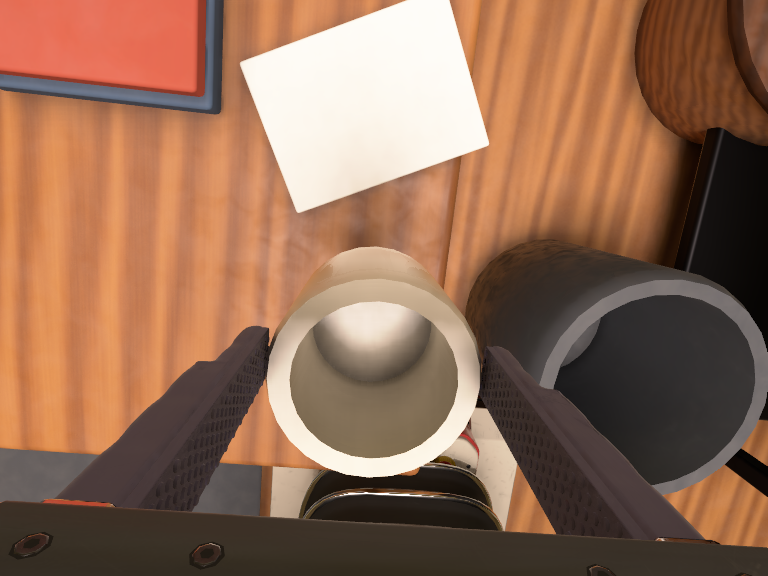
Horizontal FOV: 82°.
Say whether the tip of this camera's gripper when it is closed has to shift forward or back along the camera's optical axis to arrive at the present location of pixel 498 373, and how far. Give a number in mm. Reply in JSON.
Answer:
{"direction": "back", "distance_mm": 24}

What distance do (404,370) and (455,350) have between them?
3.84 inches

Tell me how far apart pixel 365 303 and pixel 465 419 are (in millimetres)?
103

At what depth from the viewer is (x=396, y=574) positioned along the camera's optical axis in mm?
63

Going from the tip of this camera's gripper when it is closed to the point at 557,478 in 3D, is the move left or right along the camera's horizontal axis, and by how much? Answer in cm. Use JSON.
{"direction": "right", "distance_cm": 5.3}

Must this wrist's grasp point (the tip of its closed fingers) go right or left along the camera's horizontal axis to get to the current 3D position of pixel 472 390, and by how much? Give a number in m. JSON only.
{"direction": "right", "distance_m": 0.044}

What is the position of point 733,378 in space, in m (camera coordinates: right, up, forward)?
(0.503, -0.130, 0.634)

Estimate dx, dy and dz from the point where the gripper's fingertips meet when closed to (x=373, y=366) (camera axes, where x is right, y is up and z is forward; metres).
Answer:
(-0.003, -0.017, 0.081)

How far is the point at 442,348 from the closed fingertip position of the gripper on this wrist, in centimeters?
4.9

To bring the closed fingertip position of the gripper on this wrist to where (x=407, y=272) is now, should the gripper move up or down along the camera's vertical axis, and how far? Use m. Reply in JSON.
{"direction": "up", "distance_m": 0.041}

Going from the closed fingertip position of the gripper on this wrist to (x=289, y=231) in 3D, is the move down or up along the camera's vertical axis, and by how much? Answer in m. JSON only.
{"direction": "up", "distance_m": 0.097}

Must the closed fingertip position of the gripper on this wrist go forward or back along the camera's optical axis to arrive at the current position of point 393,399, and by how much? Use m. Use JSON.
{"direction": "forward", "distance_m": 0.054}

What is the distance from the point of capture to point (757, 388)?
60.0 centimetres

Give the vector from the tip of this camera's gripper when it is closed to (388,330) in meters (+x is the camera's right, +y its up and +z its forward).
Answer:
(0.006, 0.007, 0.077)

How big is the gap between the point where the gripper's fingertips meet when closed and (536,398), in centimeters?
7.8

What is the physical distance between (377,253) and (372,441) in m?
0.101

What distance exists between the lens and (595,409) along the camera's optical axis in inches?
32.77

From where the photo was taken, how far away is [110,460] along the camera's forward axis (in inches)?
3.82

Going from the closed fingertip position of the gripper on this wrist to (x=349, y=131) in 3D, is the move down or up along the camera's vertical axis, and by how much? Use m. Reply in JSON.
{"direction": "up", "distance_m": 0.198}

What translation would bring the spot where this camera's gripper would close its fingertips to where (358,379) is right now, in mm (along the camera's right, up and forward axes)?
(-13, -26, 83)
